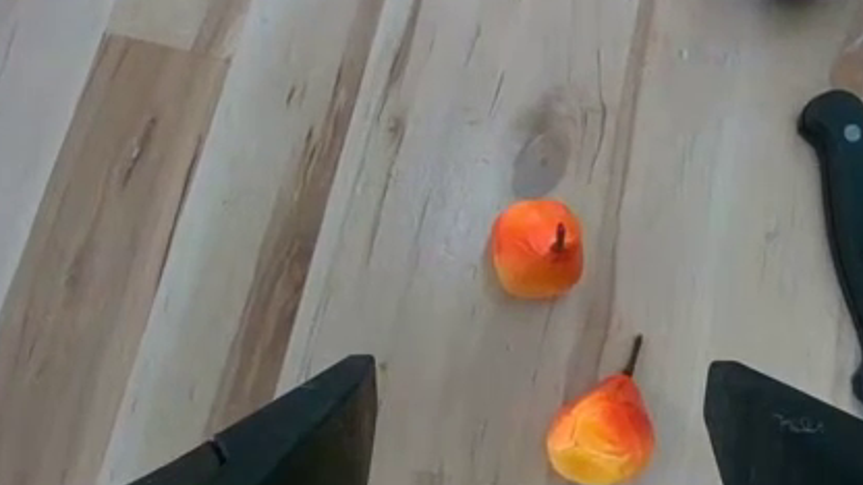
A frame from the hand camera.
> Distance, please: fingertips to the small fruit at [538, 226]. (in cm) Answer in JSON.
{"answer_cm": 9.5}
